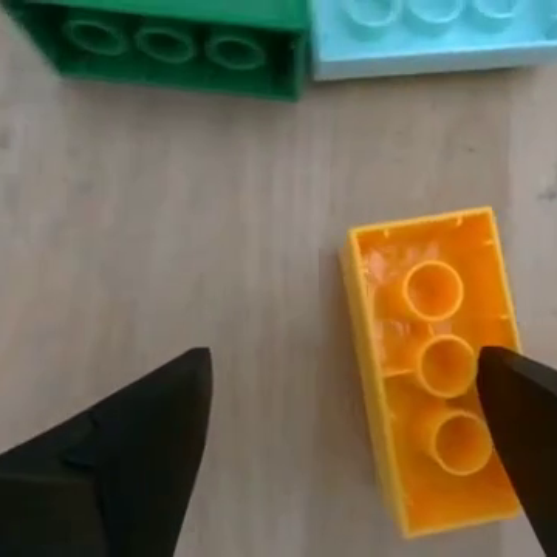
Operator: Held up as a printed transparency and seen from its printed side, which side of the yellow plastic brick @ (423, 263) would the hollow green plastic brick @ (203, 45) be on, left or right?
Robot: left
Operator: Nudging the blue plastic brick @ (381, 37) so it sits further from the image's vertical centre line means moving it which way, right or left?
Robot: right
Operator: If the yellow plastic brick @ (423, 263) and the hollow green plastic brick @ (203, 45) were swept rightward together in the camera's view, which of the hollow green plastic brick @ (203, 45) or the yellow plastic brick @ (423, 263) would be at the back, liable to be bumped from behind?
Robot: the hollow green plastic brick
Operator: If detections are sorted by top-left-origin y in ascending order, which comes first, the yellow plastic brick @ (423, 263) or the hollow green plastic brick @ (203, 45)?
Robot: the hollow green plastic brick
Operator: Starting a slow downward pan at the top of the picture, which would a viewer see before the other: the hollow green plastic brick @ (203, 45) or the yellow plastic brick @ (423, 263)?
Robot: the hollow green plastic brick
